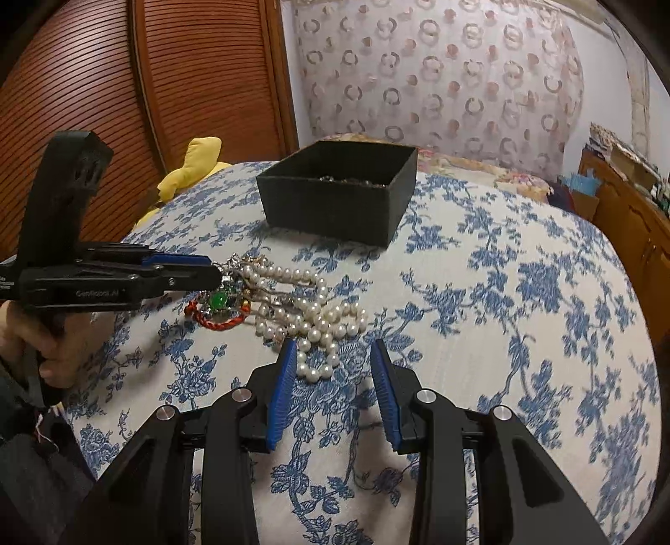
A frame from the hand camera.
Give me the range from the camera to point (x=353, y=420). I need it in metres. Number only. Answer: 0.122
What's the distance from my viewpoint to point (x=226, y=188) (metres)? Number only. Answer: 0.368
is point (x=405, y=157) nearer to camera compared to point (x=158, y=384)
(Y/N) Answer: N
Give me the range from the camera to point (x=381, y=66). I need it in metres. Number only. Answer: 1.443
